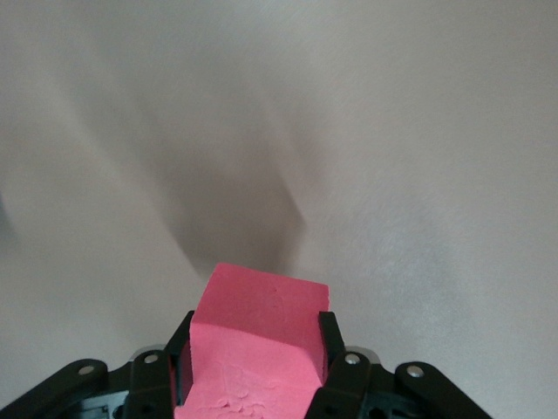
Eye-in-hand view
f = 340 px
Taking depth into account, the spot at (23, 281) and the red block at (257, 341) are 0.223 m apart.
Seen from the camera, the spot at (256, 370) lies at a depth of 0.134 m.
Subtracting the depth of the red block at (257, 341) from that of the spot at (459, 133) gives 0.063 m.
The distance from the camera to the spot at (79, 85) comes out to 0.202 m.
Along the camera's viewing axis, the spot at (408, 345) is 0.246 m out.
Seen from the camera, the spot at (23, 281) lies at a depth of 0.254 m.
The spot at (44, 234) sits 0.239 m from the camera.
